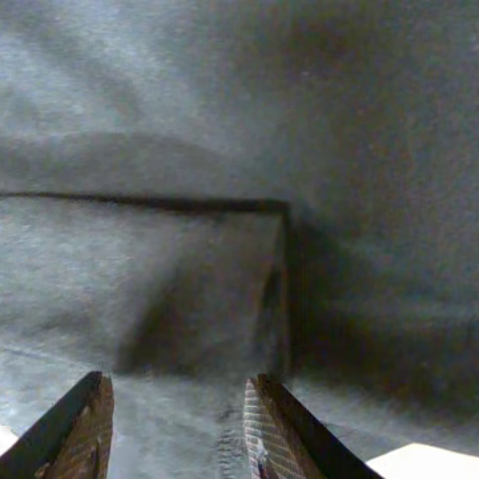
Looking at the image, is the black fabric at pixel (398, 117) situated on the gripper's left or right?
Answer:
right
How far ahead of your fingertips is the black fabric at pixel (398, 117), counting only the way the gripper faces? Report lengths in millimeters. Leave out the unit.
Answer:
33
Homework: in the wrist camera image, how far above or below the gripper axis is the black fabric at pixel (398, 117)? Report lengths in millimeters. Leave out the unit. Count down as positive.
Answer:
-55
